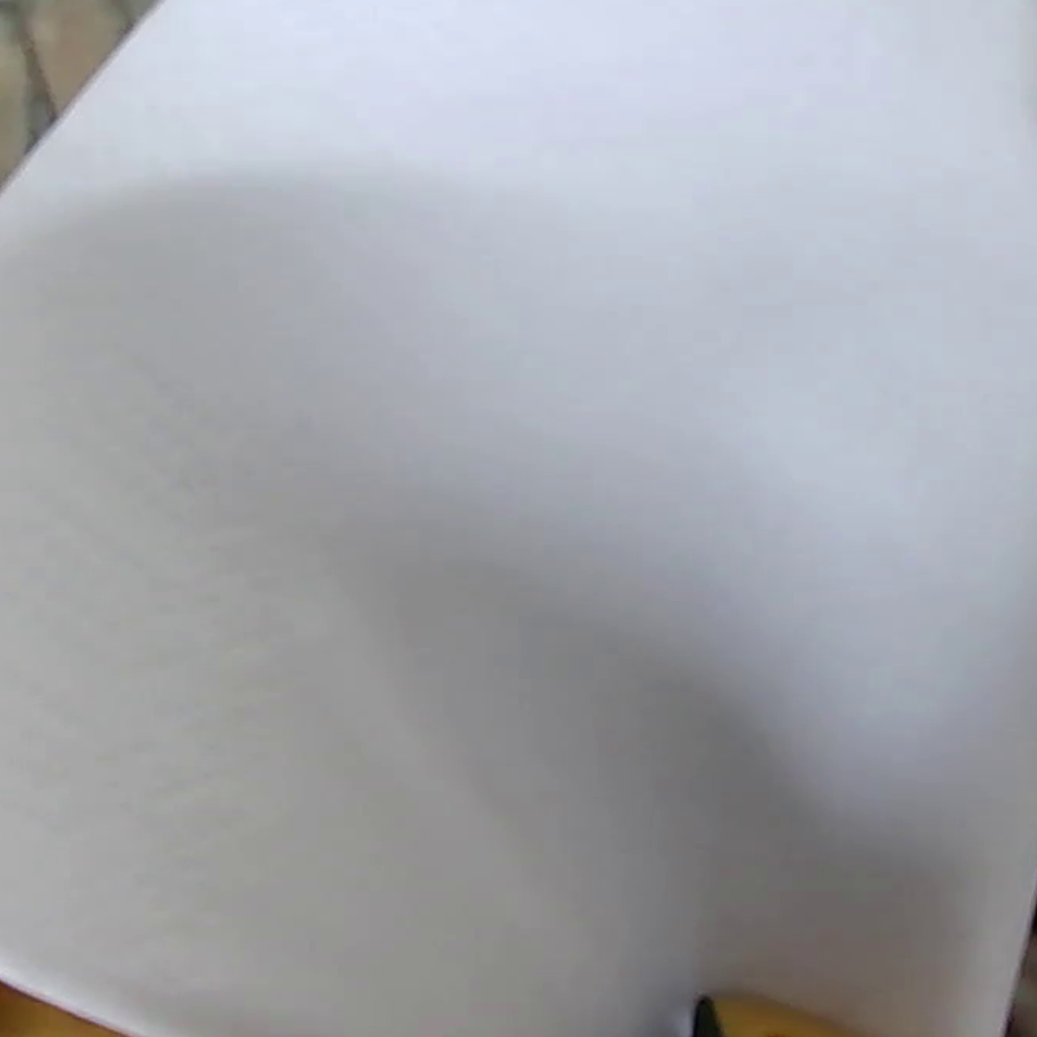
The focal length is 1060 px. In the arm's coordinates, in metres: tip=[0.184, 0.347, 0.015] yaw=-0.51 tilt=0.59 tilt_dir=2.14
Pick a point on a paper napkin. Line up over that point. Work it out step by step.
Paper napkin: pixel (570, 333)
Spot straight below the gripper: (619, 958)
Offset right in the picture ≈ 0.001 m
Offset up in the picture ≈ 0.059 m
Picture right, in the arm's axes = (cos(yaw), sin(yaw)) = (cos(-0.51), sin(-0.51)) = (0.873, -0.488)
Picture up, in the arm's axes = (-sin(yaw), cos(yaw)) = (0.488, 0.873)
Move = offset right * picture right + offset up * picture up = 0.001 * (0.873, -0.488) + 0.059 * (0.488, 0.873) = (0.030, 0.051) m
New position = tip + move = (0.184, 0.347) + (0.030, 0.051) = (0.214, 0.398) m
Distance to move = sqrt(0.030^2 + 0.051^2) = 0.059 m
Lined up before the move (within 0.02 m)? 0.059 >= 0.02, so no
